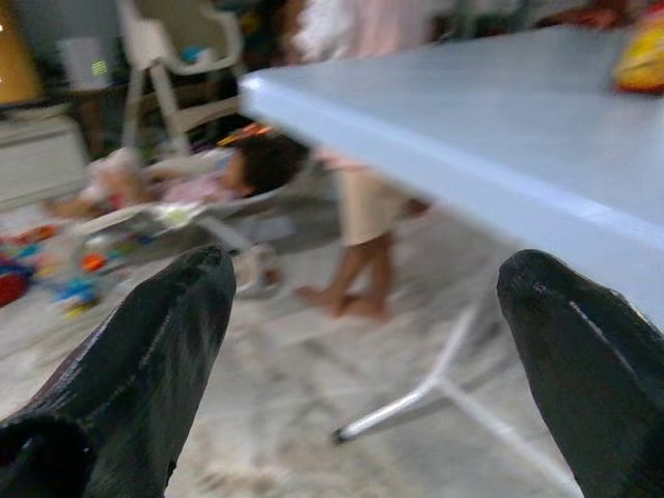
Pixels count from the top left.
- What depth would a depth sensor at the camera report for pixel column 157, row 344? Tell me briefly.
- From where the picture was taken, pixel column 157, row 344 is about 6.3 centimetres away.
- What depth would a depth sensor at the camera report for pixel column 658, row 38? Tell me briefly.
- From where the picture was taken, pixel column 658, row 38 is about 39.5 centimetres away.
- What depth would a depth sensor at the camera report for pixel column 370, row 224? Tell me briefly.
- From where the picture was taken, pixel column 370, row 224 is about 91.6 centimetres away.
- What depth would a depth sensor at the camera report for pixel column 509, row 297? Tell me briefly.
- From where the picture was taken, pixel column 509, row 297 is about 9.7 centimetres away.
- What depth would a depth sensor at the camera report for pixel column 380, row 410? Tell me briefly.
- From where the picture was taken, pixel column 380, row 410 is about 89.4 centimetres away.
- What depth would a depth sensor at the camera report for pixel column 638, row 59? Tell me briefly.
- From where the picture was taken, pixel column 638, row 59 is about 40.9 centimetres away.
